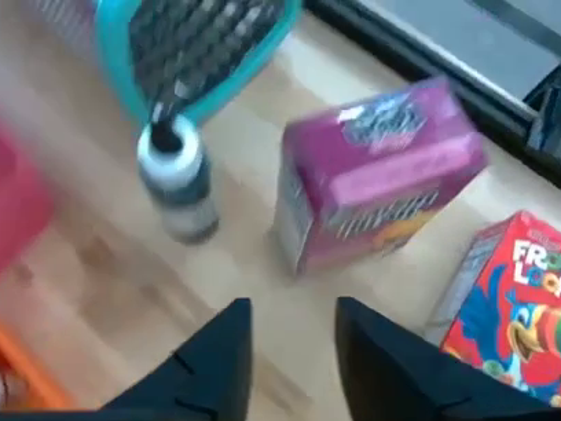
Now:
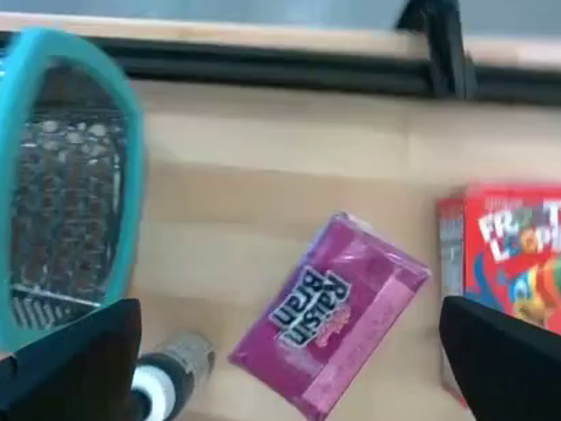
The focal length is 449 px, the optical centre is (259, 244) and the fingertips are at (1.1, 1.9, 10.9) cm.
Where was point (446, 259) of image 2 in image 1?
[465, 269]
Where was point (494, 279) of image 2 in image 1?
[504, 293]
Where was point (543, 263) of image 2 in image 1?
[554, 307]
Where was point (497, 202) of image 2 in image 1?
[539, 236]
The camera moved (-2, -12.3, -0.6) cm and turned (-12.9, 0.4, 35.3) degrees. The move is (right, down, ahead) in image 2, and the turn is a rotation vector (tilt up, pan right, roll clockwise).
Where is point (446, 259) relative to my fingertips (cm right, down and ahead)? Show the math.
Match in image 1: (465, 269)
Lens distortion: small
Corrected for the turn = (465, 269) rotated by (12.9, -0.4, -35.3) degrees = (415, 45)
Disparity in y = 45 - 259 = -214 px
Pixels from centre = 45 - 244 = -199 px
Depth = (focal length * move down - pixels from centre * move ahead) / disparity = (449 * (-12.3) - (-199) * (-0.6)) / (-214) = (-5522.7 - 119.4) / (-214) = -5642.1 / (-214) = 26.4 cm
Right of the camera = (x - centre x) * depth / focal length = (446 - 259) * 26.4 / 449 = 11.0 cm
Down from the camera = (y - centre y) * depth / focal length = (259 - 244) * 26.4 / 449 = 0.9 cm
From the fingertips = (right, down, depth) - fingertips = (11.0, 0.9, 26.4) - (1.1, 1.9, 10.9) = (9.9, -1.0, 15.5) cm
Between the fingers? no
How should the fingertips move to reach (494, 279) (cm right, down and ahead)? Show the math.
Match in image 1: (504, 293)
Lens distortion: small
Corrected for the turn = (504, 293) rotated by (12.9, -0.4, -35.3) degrees = (461, 42)
Disparity in y = 42 - 279 = -237 px
Pixels from centre = 42 - 244 = -202 px
Depth = (focal length * move down - pixels from centre * move ahead) / disparity = (449 * (-12.3) - (-202) * (-0.6)) / (-237) = (-5522.7 - 121.2) / (-237) = -5643.9 / (-237) = 23.8 cm
Right of the camera = (x - centre x) * depth / focal length = (494 - 259) * 23.8 / 449 = 12.5 cm
Down from the camera = (y - centre y) * depth / focal length = (279 - 244) * 23.8 / 449 = 1.9 cm
From the fingertips = (right, down, depth) - fingertips = (12.5, 1.9, 23.8) - (1.1, 1.9, 10.9) = (11.4, 0.0, 12.9) cm
Between the fingers? no
